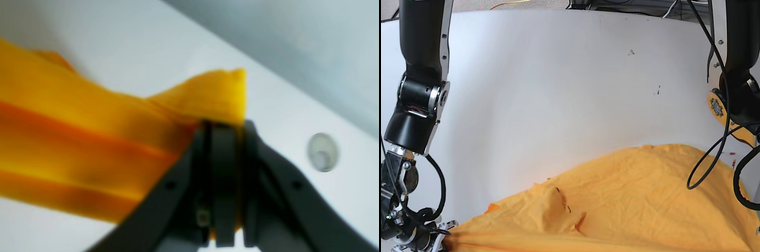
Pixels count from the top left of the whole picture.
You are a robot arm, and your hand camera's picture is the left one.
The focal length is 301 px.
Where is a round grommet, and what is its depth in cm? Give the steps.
Position in the image: (323, 152)
Opposite edges: (317, 133), (329, 171)
Apparent size = sqrt((329 - 317)**2 + (171 - 133)**2) = 40 px
Real size ~ 7.2 cm
Depth = focal length * real size / apparent size = 301 * 7.2 / 40 = 54.2 cm
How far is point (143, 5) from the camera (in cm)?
46.0
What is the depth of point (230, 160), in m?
0.09
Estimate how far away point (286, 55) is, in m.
0.54
